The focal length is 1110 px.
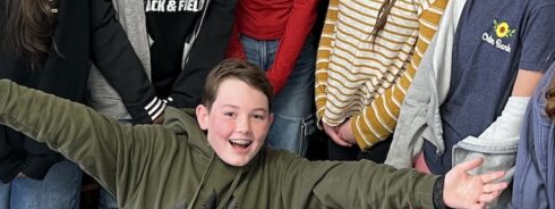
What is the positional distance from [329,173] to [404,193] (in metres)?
0.22

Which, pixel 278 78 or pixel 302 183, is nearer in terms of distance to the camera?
pixel 302 183

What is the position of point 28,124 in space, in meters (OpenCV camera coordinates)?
(-0.49, 0.04, 2.19)

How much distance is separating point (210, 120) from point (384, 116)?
66 centimetres

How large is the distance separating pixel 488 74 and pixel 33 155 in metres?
1.16

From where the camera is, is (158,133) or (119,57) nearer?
(158,133)

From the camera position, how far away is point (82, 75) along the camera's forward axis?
2.86m

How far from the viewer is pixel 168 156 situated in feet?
7.88

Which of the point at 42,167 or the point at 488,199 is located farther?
the point at 42,167

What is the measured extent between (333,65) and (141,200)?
824 mm

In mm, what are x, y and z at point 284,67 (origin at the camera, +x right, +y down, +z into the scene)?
(21, -105, 3148)

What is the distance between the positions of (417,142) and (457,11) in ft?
1.17

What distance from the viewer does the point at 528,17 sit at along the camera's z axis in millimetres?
2512

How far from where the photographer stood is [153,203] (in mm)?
2409

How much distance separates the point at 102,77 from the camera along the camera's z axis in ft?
9.77

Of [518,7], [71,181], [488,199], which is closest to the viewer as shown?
[488,199]

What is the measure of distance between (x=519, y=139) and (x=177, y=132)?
78 cm

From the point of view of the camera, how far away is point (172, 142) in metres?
2.42

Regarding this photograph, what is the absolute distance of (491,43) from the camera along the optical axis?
258 cm

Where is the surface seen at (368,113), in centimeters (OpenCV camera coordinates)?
(24, 2, 292)

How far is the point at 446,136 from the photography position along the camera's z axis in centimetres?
273

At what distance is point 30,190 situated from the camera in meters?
2.92

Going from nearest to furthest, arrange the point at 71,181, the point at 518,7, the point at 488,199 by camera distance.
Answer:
1. the point at 488,199
2. the point at 518,7
3. the point at 71,181
